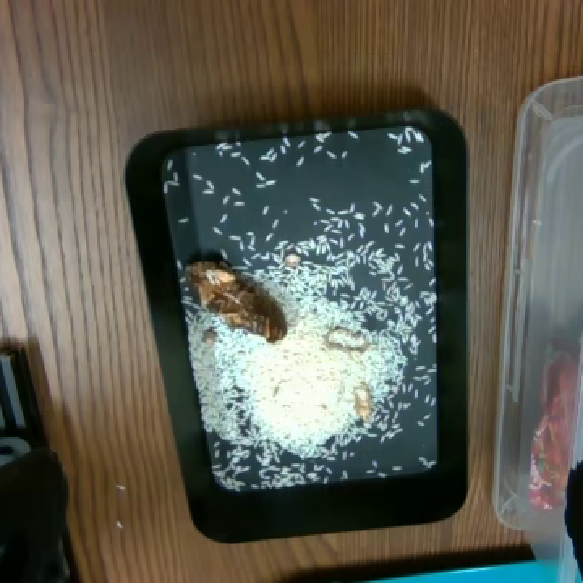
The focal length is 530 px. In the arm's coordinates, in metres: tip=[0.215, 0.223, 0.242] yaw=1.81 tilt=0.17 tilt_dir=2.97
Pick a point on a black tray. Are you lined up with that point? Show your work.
Black tray: pixel (420, 494)
Spot straight below the gripper: (293, 230)
Gap right in the picture ≈ 0.093 m
Gap up in the picture ≈ -0.201 m
Picture right, in the arm's axes = (cos(yaw), sin(yaw)) = (cos(1.81), sin(1.81)) = (-0.237, 0.972)
Picture up, in the arm's axes = (-sin(yaw), cos(yaw)) = (-0.972, -0.237)
Move = gap right * picture right + gap up * picture up = 0.093 * (-0.237, 0.972) + (-0.201) * (-0.972, -0.237) = (0.173, 0.138) m
Goal = tip + move = (0.215, 0.223) + (0.173, 0.138) = (0.388, 0.361) m
Length of the move = sqrt(0.173^2 + 0.138^2) = 0.221 m
Lined up (within 0.02 m)? 0.221 >= 0.02, so no
